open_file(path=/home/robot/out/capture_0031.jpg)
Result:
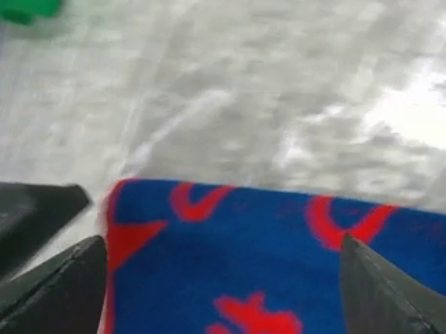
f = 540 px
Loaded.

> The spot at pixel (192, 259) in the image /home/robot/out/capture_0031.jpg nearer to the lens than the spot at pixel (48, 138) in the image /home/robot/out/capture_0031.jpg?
Yes.
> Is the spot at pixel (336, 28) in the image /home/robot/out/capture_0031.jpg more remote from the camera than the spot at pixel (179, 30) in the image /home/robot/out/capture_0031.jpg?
No.
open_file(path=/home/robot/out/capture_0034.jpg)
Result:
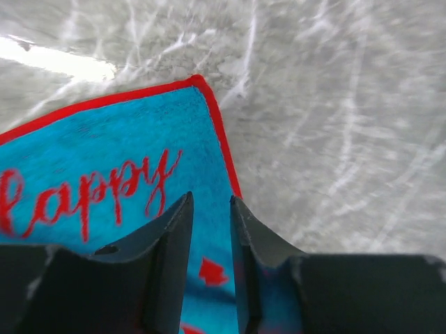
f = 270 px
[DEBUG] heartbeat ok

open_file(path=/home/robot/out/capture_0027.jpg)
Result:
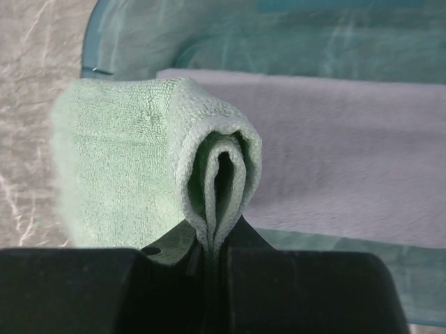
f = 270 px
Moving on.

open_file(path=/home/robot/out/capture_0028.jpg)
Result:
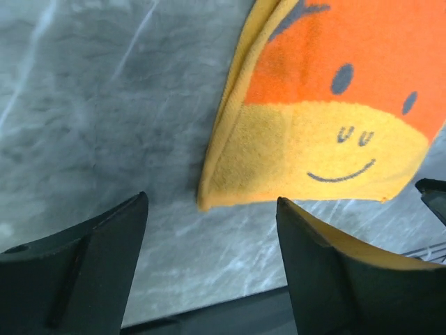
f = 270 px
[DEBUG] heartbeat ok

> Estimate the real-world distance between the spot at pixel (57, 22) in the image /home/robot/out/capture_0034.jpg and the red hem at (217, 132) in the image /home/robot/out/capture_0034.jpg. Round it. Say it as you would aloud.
Thirteen centimetres.
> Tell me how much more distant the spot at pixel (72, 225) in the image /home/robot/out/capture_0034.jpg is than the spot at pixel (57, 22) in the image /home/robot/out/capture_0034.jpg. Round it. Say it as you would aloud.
Three centimetres.
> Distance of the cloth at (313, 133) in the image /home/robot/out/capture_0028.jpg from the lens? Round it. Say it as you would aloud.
Nineteen centimetres.
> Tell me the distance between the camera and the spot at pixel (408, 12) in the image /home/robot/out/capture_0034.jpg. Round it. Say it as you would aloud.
Twenty-five centimetres.
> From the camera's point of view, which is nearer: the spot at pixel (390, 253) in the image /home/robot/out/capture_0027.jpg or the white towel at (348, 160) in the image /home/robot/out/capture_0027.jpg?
The white towel at (348, 160) in the image /home/robot/out/capture_0027.jpg.
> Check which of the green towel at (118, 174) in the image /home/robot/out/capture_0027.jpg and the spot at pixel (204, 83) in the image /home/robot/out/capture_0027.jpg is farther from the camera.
The spot at pixel (204, 83) in the image /home/robot/out/capture_0027.jpg.
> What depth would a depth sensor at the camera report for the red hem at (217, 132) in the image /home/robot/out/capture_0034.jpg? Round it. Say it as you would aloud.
Twenty-two centimetres.
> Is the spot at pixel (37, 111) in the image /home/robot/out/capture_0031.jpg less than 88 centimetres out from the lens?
Yes.
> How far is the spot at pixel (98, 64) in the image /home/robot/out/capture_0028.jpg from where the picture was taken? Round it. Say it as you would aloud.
Twelve centimetres.
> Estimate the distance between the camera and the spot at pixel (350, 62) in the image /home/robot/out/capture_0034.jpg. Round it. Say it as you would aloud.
Twenty-four centimetres.
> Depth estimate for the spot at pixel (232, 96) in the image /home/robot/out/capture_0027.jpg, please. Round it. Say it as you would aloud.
Twenty-two centimetres.
